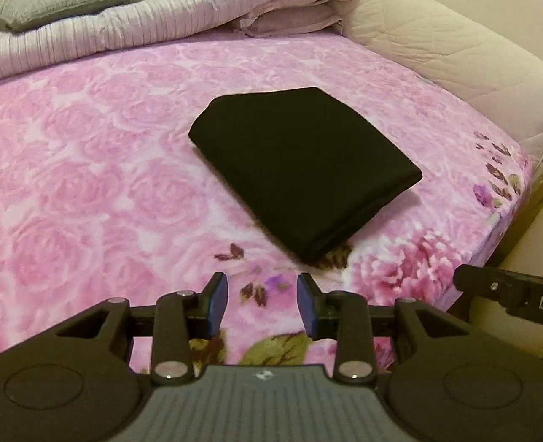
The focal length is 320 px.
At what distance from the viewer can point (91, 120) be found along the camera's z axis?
447 millimetres

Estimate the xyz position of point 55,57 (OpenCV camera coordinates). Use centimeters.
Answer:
(-51.7, -38.5, 54.8)

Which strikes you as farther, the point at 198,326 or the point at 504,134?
the point at 504,134

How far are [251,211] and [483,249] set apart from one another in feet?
1.289

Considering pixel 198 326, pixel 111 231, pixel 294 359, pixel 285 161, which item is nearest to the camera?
pixel 198 326

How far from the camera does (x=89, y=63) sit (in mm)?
585

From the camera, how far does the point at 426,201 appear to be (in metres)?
0.419

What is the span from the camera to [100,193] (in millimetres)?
337

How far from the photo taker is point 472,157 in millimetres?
545

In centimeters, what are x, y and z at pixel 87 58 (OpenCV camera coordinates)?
(-44.9, -38.9, 59.9)

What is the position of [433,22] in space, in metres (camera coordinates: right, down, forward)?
(0.521, -0.621, 0.758)

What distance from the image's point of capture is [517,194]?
0.499 metres

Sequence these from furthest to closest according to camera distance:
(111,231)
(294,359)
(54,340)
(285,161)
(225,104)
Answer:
(225,104) → (285,161) → (111,231) → (294,359) → (54,340)

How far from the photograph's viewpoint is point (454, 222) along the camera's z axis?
40.2 centimetres

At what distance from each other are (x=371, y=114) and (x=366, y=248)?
367 millimetres

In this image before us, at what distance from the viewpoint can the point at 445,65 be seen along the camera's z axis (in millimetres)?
773

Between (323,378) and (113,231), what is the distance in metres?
0.298

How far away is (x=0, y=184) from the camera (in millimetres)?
314

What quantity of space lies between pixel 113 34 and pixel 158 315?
79.1cm

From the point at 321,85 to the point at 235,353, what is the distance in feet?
2.015

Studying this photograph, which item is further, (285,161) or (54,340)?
(285,161)

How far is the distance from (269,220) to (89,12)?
2.578 feet

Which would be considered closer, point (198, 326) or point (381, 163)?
point (198, 326)
